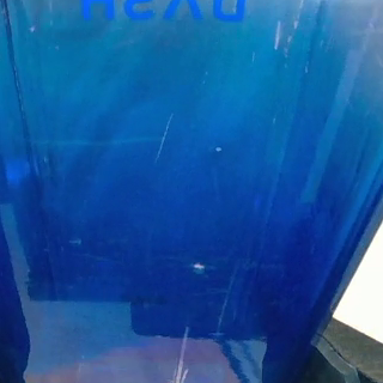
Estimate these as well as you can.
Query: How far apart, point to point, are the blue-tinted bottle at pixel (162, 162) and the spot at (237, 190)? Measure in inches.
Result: 0.4 in
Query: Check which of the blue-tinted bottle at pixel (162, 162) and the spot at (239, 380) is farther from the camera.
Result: the spot at (239, 380)
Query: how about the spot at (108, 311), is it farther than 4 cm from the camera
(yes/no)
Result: yes
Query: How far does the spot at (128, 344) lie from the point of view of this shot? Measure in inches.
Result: 3.6 in
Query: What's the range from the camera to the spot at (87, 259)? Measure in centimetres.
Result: 7.6 cm
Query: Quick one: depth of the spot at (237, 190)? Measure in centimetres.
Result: 6.9 cm
